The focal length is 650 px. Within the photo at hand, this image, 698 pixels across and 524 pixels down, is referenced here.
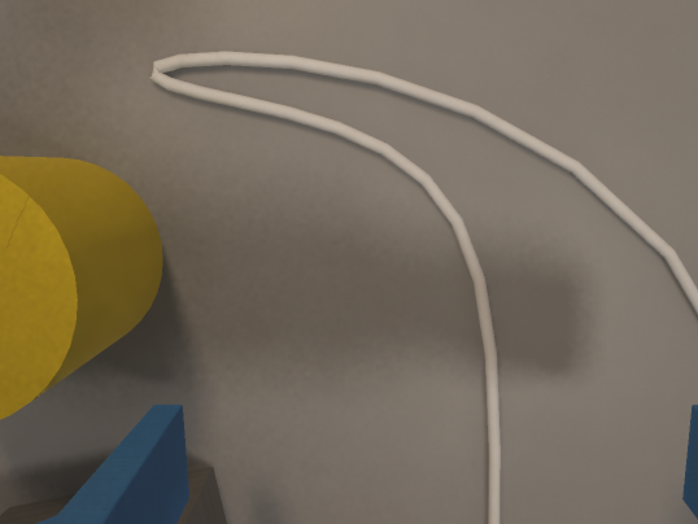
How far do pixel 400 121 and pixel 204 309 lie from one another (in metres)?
0.075

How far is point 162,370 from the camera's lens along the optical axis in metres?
0.188

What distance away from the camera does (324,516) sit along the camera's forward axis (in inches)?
7.60

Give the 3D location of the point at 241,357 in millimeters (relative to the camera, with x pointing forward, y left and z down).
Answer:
(187, 30, 27)

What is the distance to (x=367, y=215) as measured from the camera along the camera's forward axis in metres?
0.180

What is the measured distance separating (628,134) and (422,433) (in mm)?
102

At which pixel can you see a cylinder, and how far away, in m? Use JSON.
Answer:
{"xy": [42, 275], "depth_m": 0.128}

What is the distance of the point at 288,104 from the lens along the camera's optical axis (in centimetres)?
17.6

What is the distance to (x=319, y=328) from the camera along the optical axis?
18.5 centimetres

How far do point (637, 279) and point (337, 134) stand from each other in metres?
0.093

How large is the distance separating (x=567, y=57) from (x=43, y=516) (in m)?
0.189

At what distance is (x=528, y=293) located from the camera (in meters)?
0.182

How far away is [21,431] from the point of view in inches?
7.52

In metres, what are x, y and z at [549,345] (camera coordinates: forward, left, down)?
(0.184, -0.057, 0.024)

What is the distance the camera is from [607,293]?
18.2 centimetres
